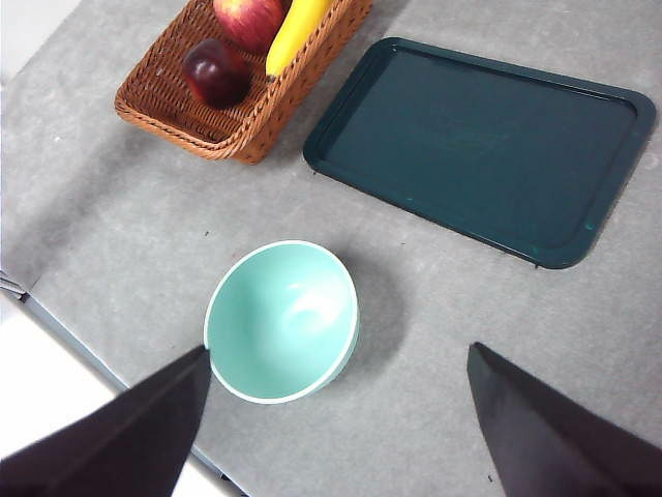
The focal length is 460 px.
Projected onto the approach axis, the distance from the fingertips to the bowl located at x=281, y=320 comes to 239 mm.
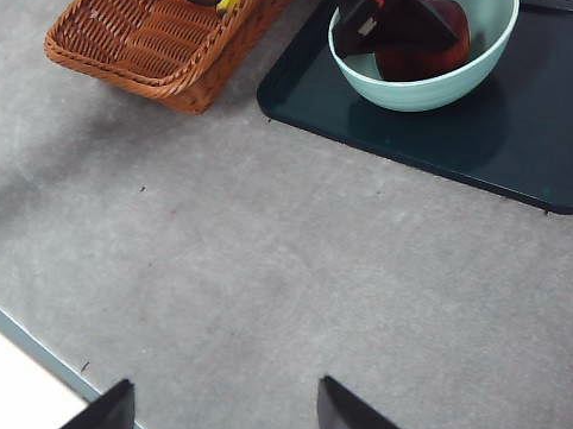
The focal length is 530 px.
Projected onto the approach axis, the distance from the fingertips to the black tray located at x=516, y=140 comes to 256 mm.
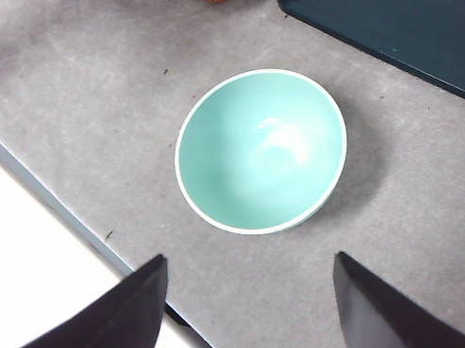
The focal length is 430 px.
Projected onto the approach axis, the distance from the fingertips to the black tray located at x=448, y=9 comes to 257 mm.
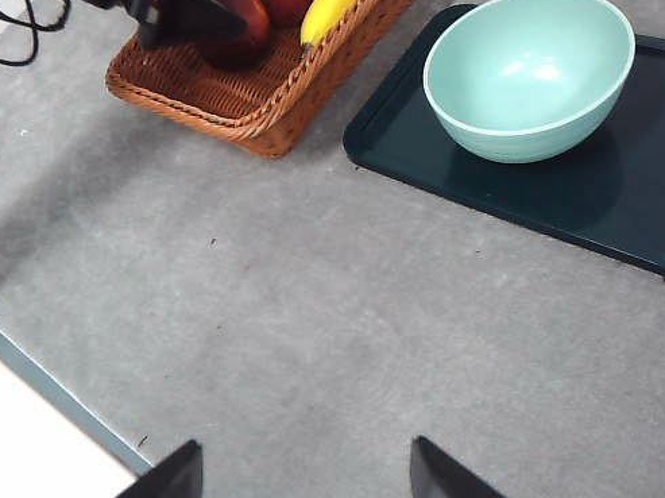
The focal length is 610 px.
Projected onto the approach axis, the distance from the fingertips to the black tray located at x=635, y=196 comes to 258 mm.
